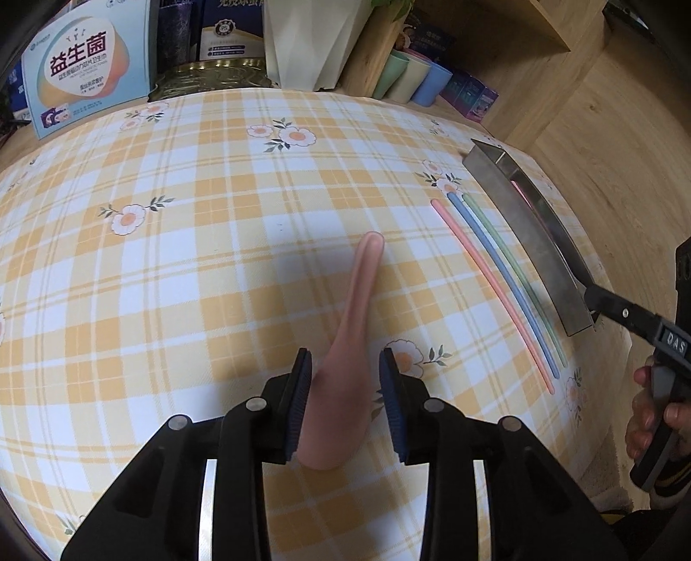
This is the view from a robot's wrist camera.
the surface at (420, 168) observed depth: 26.7 cm
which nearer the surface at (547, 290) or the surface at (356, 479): the surface at (356, 479)
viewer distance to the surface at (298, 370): 10.1 cm
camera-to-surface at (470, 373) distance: 16.6 cm
